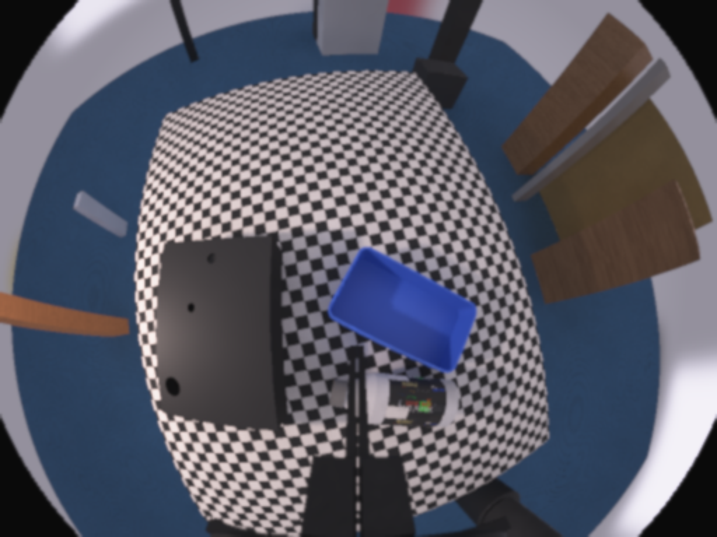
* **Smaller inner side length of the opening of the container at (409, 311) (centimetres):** 8.1
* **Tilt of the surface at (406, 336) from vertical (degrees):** 90
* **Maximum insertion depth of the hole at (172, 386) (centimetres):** 2.2
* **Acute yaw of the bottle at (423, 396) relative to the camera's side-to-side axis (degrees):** 10
